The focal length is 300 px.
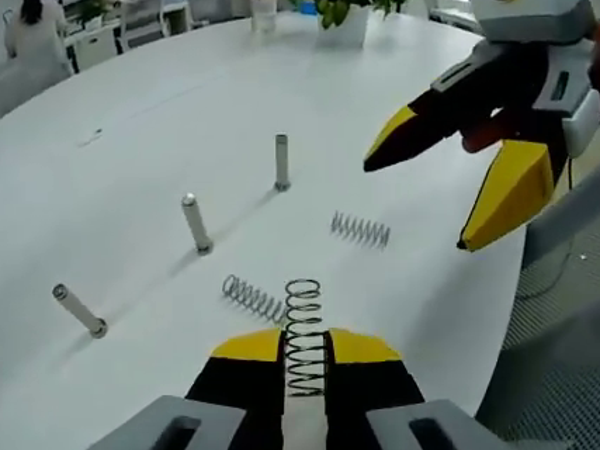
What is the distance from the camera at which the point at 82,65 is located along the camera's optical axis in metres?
1.851

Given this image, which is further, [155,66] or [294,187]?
[155,66]

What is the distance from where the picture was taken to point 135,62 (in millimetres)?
682

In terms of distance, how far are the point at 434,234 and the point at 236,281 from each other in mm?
182

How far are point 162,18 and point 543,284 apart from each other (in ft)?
10.604

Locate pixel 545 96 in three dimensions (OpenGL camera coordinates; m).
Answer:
(0.113, 0.056, -0.091)

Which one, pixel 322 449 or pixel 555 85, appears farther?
pixel 322 449

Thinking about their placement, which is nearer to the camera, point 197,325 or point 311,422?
point 311,422

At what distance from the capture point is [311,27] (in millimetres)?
926

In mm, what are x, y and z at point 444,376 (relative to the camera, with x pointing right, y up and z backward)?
(99, -109, -171)

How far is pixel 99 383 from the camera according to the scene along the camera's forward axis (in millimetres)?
159

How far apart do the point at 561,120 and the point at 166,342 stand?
264 millimetres

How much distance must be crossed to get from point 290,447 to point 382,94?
0.516 m

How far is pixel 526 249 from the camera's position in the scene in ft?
0.860

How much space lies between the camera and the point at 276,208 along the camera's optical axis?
28.2 centimetres

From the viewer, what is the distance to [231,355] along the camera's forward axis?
0.285 feet

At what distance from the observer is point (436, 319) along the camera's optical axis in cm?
20.2
